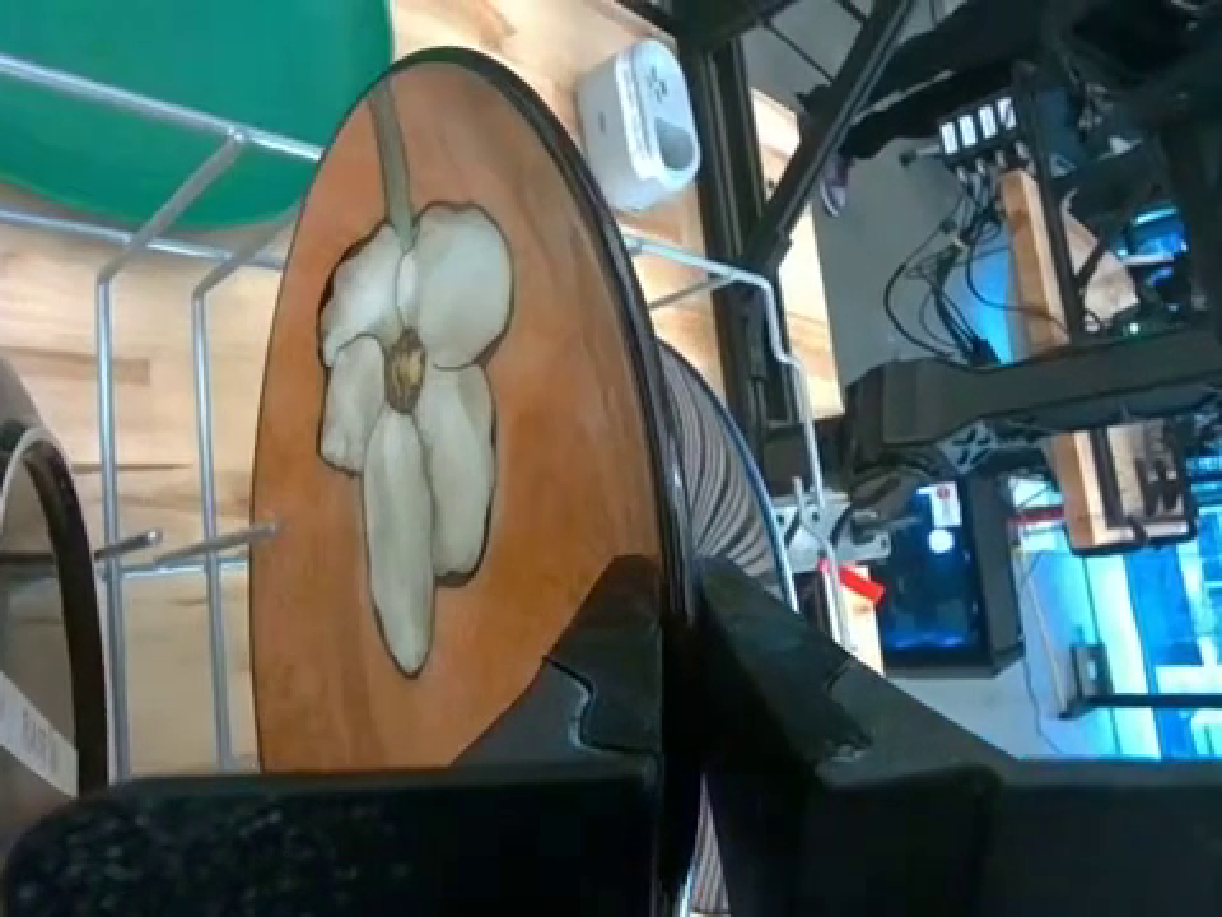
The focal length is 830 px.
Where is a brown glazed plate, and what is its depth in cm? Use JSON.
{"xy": [464, 462], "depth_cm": 14.1}
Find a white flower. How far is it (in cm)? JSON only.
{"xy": [413, 317], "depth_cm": 15.4}
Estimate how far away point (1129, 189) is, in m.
2.06
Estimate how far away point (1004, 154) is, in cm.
186.4
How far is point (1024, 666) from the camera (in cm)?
329.5
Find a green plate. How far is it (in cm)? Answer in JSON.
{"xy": [268, 64], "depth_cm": 39.2}
